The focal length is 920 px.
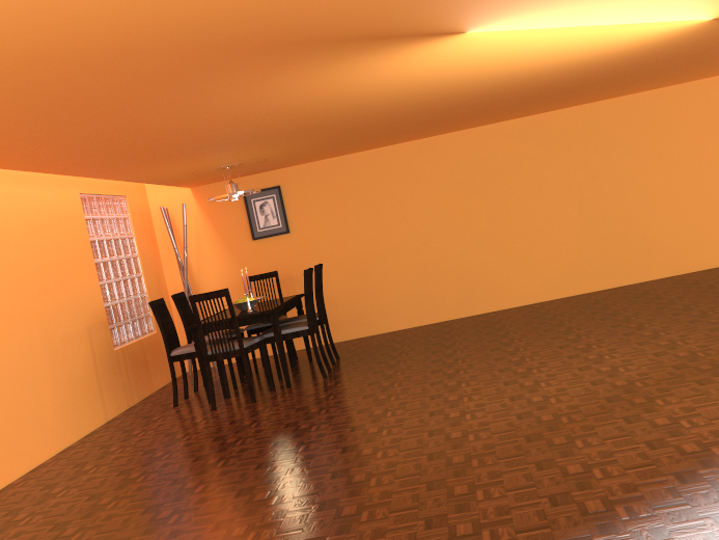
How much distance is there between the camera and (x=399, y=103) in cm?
565

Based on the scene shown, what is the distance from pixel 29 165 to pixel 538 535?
3.58m

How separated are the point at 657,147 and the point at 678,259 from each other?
41.0 inches

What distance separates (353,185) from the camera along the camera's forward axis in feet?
28.4

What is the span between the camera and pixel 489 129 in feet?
27.9

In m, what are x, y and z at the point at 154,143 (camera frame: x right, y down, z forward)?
(-1.16, -0.71, 5.22)

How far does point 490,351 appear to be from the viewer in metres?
6.34

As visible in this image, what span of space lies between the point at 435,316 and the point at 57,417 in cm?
380

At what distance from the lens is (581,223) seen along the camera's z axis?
8.49 meters

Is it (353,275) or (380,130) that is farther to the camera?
(353,275)

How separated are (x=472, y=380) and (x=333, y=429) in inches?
39.0

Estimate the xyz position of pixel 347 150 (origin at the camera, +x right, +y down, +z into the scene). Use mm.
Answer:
(-109, -1058, 8134)

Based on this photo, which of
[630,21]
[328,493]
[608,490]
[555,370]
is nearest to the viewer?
[608,490]

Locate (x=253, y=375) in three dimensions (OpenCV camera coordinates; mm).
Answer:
(-877, 874, 7655)

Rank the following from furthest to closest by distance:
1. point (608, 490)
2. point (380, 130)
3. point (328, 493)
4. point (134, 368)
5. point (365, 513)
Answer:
point (134, 368), point (380, 130), point (328, 493), point (365, 513), point (608, 490)

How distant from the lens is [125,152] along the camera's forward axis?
5326 millimetres

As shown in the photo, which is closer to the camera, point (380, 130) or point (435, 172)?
point (380, 130)

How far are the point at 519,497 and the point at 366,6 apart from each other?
1.72 metres

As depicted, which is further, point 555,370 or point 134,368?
point 134,368

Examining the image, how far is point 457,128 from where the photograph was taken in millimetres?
8201

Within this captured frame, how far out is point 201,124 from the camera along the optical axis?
15.9 ft

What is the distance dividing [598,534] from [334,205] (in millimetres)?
6234

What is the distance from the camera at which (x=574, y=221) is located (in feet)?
27.9
